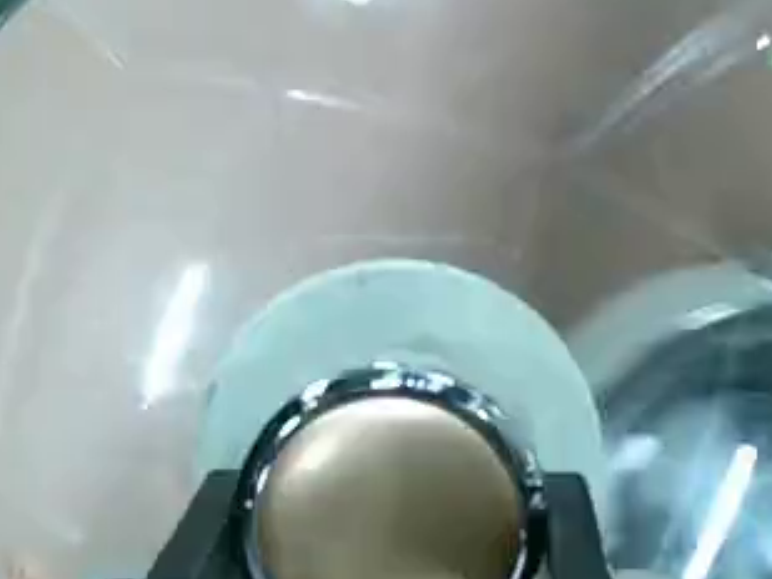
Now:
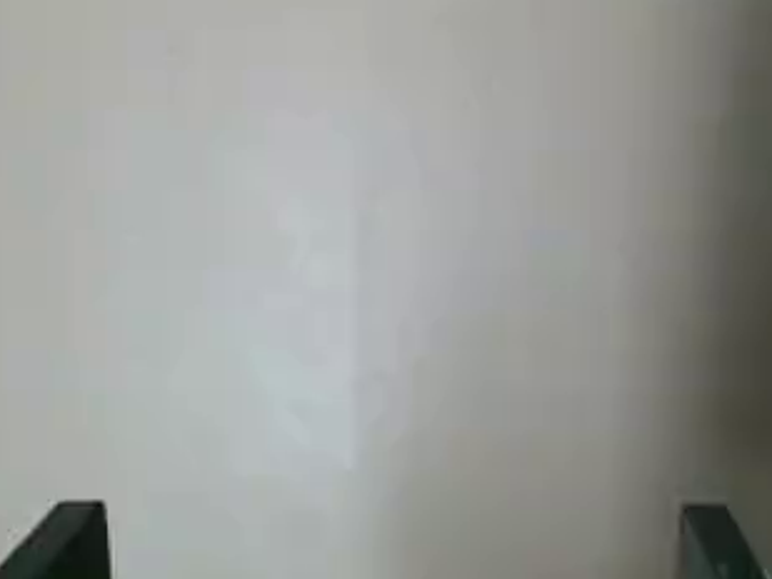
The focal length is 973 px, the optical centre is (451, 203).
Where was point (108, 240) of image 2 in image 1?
out of view
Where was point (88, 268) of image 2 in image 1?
out of view
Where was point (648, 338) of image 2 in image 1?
hidden
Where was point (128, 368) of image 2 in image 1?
out of view
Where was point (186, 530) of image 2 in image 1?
out of view
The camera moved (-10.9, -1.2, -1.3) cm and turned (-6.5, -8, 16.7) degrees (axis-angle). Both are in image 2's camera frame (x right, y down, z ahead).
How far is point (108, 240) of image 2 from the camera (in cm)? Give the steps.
Same point in image 1: out of view, so can't triangulate
Estimated depth ≈ 56.8 cm
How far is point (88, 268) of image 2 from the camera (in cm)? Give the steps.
Same point in image 1: out of view, so can't triangulate
Estimated depth ≈ 57.1 cm
